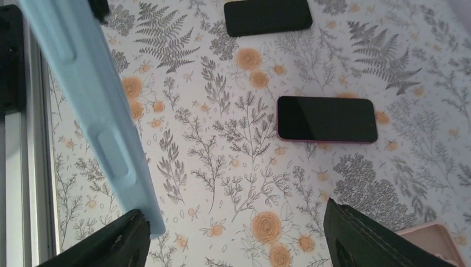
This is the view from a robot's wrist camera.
Question: What's the camera depth reading for the pink case @ (430, 240)?
Answer: about 0.312 m

Question: Before grasping the pink case @ (430, 240), does the gripper need to go left?
Answer: nope

Question: Looking at this wrist-camera photo, should the end effector go up or down to be pointed right at the pink case @ (430, 240)?
Answer: down

